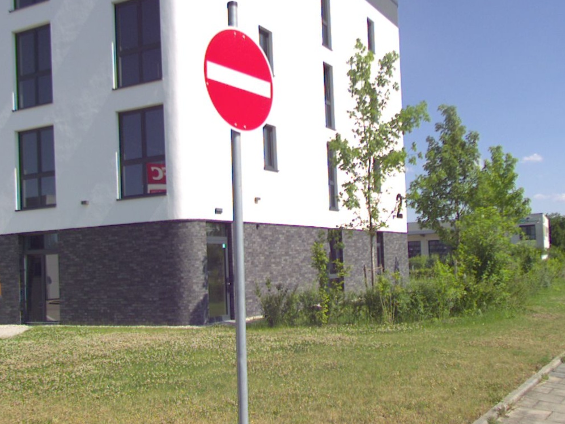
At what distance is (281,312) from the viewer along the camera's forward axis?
13.2m

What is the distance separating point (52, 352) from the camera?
35.3ft

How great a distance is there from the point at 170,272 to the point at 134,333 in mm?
1989

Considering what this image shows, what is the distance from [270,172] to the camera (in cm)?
1889

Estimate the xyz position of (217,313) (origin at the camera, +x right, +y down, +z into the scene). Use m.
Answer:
(-2.25, 3.43, 19.44)

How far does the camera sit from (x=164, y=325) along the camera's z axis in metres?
15.3

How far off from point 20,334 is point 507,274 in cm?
1317

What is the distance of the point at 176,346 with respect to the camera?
10.6 metres

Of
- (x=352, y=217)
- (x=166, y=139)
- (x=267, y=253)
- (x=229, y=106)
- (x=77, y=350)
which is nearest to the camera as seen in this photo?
(x=229, y=106)

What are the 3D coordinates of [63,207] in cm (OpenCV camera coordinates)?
(-670, -14, 1706)

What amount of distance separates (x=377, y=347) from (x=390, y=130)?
6.48 meters

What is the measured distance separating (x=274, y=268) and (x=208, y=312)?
141 inches

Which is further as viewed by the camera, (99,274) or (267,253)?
(267,253)

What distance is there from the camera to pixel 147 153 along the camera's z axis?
16.6 metres

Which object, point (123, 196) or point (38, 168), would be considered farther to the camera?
point (38, 168)

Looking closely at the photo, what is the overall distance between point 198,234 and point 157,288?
187cm

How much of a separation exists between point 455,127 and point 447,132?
1.04ft

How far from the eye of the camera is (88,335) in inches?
549

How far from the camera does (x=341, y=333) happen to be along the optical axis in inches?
445

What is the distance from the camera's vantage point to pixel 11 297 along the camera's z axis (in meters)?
17.7

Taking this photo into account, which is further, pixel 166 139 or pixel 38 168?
pixel 38 168

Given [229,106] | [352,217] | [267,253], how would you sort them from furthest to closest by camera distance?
[352,217] → [267,253] → [229,106]

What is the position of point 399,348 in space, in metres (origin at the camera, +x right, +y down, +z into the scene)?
(1.85, 2.11, 8.98)
